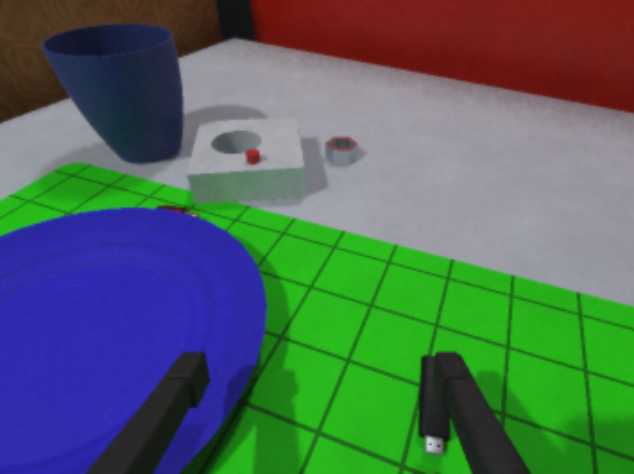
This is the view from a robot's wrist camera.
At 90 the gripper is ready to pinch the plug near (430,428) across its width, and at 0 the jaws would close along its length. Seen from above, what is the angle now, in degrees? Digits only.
80

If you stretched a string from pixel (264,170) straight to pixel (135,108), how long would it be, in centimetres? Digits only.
11.0

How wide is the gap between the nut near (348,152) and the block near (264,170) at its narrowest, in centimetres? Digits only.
2.2

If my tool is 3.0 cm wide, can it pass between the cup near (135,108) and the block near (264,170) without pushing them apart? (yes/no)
No

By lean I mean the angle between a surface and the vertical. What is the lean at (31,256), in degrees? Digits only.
75

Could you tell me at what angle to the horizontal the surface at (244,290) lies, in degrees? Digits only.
13

